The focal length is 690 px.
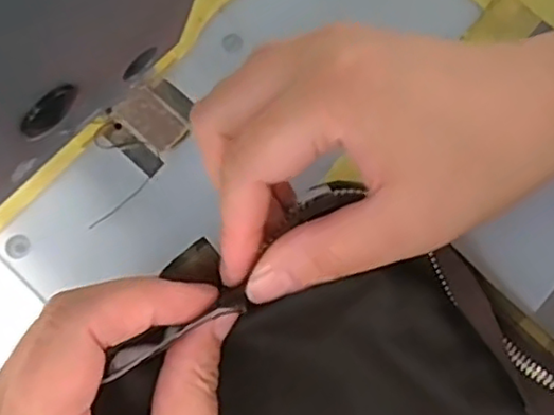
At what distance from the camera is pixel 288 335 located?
244 mm

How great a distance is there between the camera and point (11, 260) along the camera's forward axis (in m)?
0.277

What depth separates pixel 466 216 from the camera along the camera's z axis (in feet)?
0.649

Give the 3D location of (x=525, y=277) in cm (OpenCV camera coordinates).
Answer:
(10.0, 2.8, 27.2)

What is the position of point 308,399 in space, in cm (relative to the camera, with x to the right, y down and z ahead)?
(1.2, 6.6, 24.8)

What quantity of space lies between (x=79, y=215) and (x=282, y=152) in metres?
0.114

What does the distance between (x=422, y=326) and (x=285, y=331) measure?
48 millimetres

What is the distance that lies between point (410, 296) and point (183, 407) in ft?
0.278

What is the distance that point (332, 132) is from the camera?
19.2 centimetres

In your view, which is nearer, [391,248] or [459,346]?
[391,248]

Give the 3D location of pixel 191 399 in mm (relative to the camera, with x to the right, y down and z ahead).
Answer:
(-24, 55, 213)

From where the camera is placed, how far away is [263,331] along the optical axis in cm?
24.3

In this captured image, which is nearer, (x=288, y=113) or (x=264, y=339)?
(x=288, y=113)

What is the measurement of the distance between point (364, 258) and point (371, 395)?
0.227ft

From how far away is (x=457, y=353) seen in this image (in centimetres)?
24.8

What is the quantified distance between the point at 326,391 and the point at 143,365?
0.218 feet

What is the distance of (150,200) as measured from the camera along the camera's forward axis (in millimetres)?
280

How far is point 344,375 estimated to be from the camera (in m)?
0.248

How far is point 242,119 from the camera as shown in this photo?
21.0 cm

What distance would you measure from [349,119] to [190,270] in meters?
0.073
